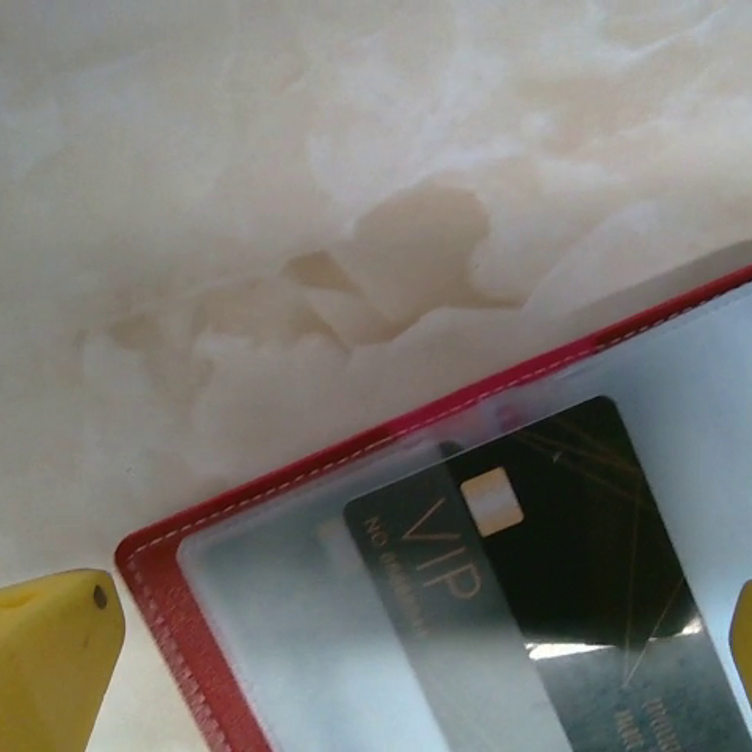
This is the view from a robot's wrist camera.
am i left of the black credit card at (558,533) yes
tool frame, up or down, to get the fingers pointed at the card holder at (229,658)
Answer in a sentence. In gripper coordinates, pointing straight at the card holder at (229,658) requires the gripper to move down.
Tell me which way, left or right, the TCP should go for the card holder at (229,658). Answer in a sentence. To line up with the card holder at (229,658), the gripper must shift left.
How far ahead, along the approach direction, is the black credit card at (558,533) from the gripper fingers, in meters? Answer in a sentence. To be level with the black credit card at (558,533), the gripper must still advance 0.024 meters.
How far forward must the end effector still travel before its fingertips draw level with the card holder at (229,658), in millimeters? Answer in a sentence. Along the gripper's pointing direction, the card holder at (229,658) lies ahead of the fingertips by 16 millimeters.
